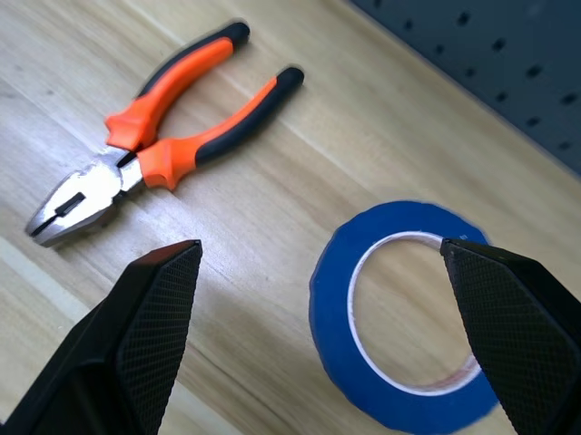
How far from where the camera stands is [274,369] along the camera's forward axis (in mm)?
158

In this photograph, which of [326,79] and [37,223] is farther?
[326,79]

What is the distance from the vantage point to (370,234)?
0.588 ft

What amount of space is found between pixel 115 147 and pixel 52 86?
5.4cm

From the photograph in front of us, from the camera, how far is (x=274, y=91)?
18.6 centimetres

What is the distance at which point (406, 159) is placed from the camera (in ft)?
0.67

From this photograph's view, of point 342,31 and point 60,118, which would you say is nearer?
point 60,118

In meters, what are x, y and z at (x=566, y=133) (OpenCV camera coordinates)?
(0.164, -0.048, 0.207)

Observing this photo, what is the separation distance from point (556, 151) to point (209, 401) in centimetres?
24.3

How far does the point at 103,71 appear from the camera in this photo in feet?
0.60

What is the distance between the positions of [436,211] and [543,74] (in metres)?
0.09

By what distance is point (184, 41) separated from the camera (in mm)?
198

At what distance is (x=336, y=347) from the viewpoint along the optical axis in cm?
16.0

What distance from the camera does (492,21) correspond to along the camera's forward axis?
185 millimetres

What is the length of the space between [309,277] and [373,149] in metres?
0.08

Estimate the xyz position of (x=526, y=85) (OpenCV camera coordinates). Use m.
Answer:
(0.135, -0.073, 0.199)

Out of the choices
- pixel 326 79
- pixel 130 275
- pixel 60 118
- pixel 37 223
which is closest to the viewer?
pixel 130 275

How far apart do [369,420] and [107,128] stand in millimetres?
184

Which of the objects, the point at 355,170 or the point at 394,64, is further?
the point at 394,64

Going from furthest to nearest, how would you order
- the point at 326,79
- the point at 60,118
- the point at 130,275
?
the point at 326,79 > the point at 60,118 > the point at 130,275

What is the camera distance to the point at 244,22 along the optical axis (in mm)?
195

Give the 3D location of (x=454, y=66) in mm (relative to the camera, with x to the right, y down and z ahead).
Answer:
(103, -92, 217)

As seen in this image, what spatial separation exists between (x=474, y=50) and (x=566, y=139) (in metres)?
0.08
